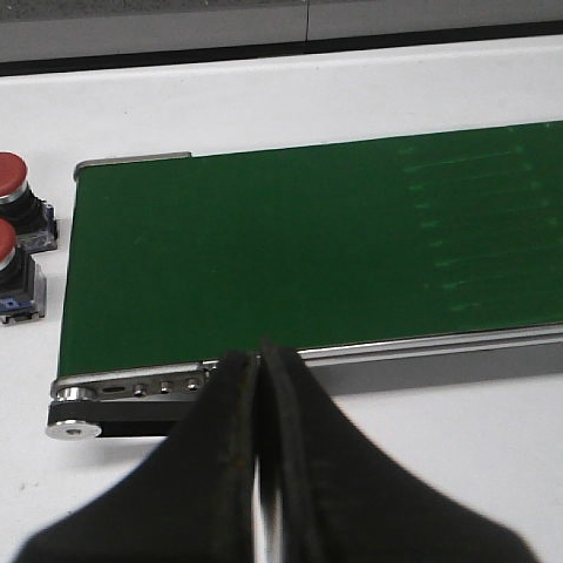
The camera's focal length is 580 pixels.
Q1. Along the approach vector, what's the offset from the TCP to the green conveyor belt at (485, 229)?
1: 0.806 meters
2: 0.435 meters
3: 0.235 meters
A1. 3: 0.235 meters

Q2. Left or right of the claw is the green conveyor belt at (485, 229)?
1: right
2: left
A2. 1: right

